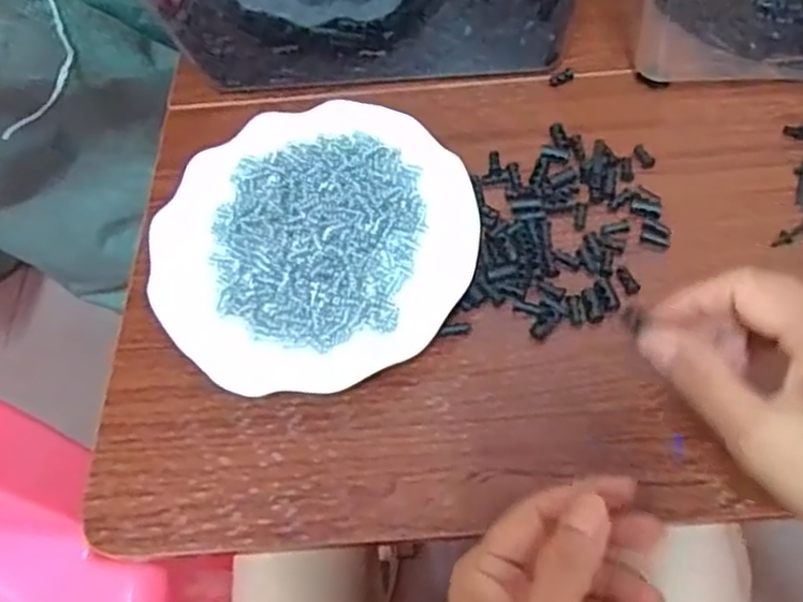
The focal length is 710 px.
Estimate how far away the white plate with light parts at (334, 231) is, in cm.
42.3
